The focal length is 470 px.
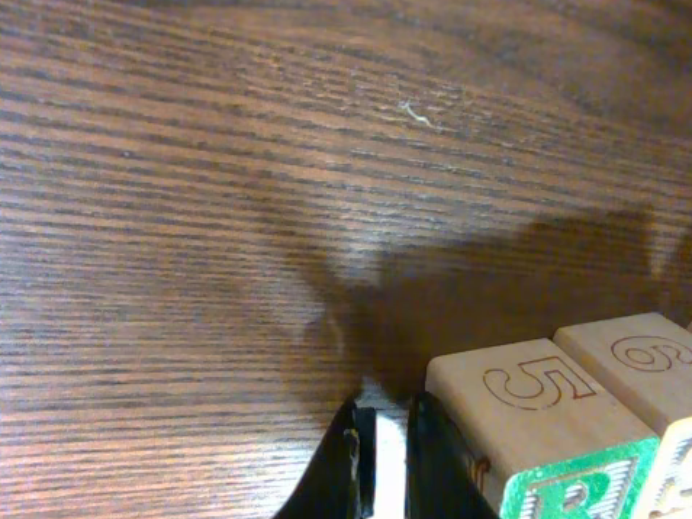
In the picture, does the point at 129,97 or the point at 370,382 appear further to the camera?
the point at 370,382

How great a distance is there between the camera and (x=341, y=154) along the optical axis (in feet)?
0.245

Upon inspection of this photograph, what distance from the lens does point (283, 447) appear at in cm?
9.5

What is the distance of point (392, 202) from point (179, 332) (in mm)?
42

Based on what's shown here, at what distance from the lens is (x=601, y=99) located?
83 millimetres

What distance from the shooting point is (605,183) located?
0.295 ft

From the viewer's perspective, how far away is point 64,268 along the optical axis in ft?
0.233

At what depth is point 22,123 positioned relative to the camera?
0.206 ft

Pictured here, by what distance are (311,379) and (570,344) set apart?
0.181 feet

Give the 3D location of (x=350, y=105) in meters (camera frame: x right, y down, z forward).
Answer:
(0.001, -0.024, 0.072)

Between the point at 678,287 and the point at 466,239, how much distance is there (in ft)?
0.201

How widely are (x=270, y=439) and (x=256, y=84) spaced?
6.5 centimetres

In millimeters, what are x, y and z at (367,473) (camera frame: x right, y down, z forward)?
(3, 32, 70)

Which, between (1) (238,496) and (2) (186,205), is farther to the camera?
(1) (238,496)

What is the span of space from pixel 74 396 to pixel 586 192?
0.324 feet

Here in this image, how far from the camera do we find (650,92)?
0.084m

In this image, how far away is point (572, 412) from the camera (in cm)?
8.1

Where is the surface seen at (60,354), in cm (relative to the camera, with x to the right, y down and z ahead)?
(-4.5, 1.5, 7.6)

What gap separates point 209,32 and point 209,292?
39mm

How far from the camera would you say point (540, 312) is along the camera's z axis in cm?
9.8

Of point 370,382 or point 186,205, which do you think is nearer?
point 186,205
